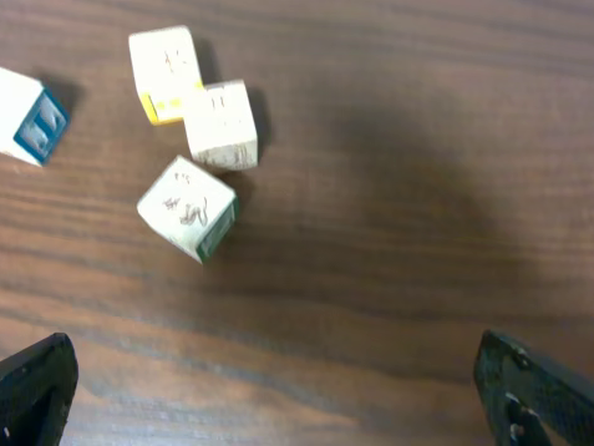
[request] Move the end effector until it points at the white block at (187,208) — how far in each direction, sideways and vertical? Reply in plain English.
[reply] The in-plane displacement between the gripper axis and the white block at (187,208) amounts to 33 mm left and 6 mm up.
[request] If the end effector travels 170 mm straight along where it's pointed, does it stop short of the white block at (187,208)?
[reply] nope
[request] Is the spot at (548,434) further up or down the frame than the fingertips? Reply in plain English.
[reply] In the frame, the spot at (548,434) appears further down.
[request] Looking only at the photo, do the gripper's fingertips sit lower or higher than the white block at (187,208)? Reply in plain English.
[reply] In the photo, the gripper's fingertips appear lower than the white block at (187,208).
